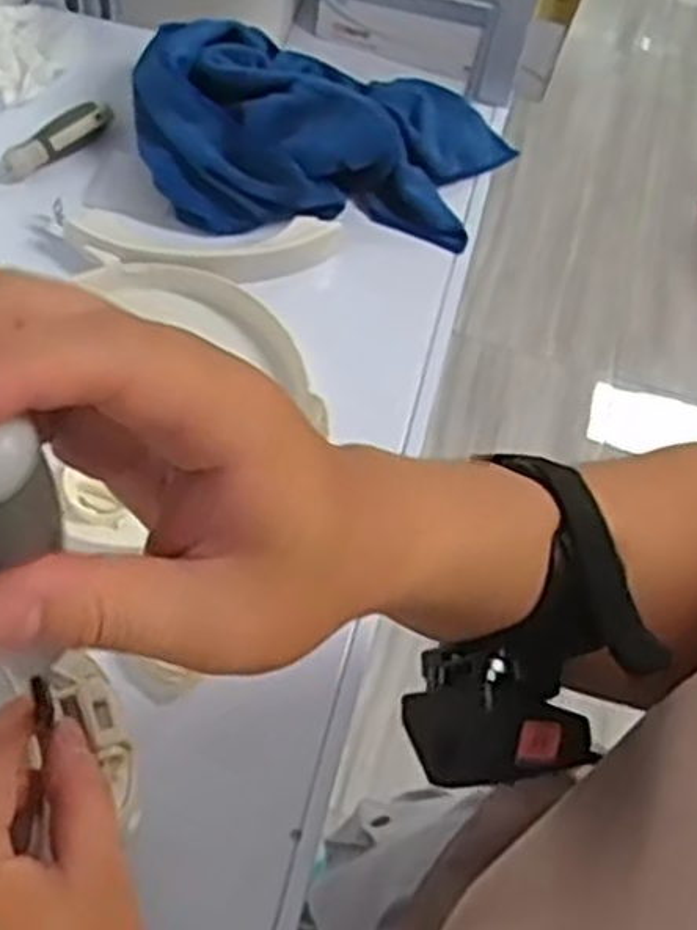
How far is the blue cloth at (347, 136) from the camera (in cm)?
77.3
